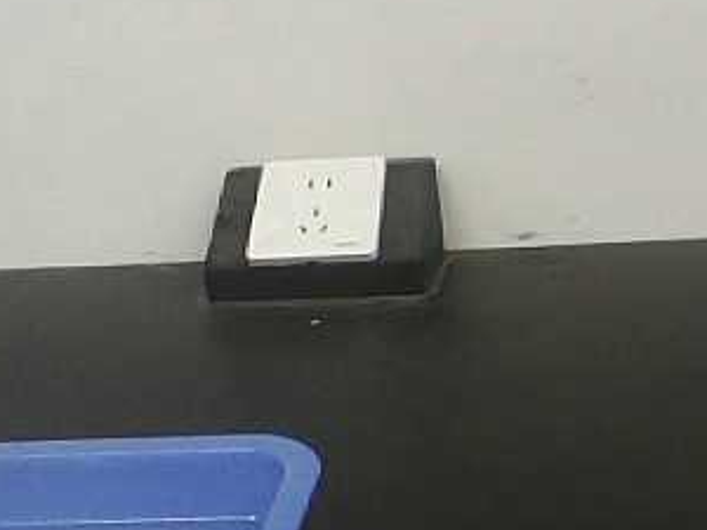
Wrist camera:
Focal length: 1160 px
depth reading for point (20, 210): 877 millimeters
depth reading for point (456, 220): 817 millimeters
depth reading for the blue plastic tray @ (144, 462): 493 millimeters
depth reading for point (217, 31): 807 millimeters
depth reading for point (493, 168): 801 millimeters
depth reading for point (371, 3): 782 millimeters
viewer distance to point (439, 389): 595 millimeters
